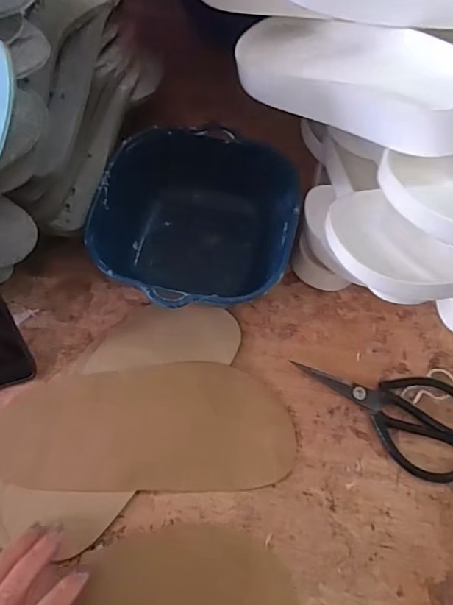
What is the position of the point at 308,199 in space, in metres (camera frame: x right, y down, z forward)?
(0.081, -0.102, 0.460)

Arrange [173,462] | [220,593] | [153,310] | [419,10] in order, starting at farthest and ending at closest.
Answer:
[153,310] > [173,462] > [220,593] > [419,10]

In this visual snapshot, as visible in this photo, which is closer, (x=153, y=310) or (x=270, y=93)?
(x=270, y=93)

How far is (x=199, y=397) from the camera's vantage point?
433 millimetres

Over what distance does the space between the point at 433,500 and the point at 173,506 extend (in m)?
0.224

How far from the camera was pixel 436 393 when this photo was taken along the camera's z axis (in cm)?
44.3

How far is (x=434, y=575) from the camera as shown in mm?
381

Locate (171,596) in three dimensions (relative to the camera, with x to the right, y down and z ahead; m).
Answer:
(-0.043, 0.231, 0.368)

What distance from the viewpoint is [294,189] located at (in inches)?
18.47

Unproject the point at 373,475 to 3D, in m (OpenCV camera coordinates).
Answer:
(0.129, 0.153, 0.413)

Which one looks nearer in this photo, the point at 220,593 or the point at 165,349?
the point at 220,593

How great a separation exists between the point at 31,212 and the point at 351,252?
283mm

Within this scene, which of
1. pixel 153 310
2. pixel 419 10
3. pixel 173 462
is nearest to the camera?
pixel 419 10

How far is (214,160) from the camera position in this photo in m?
0.529

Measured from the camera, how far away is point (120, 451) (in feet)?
1.341

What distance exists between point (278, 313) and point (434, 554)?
0.810 ft

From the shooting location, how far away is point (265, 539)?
1.272ft

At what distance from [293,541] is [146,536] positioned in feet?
0.399

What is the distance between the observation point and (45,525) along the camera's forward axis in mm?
375

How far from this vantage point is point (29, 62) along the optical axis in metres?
0.344

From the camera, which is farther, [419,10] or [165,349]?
[165,349]

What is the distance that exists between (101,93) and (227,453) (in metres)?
0.349

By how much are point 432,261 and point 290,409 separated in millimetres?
179
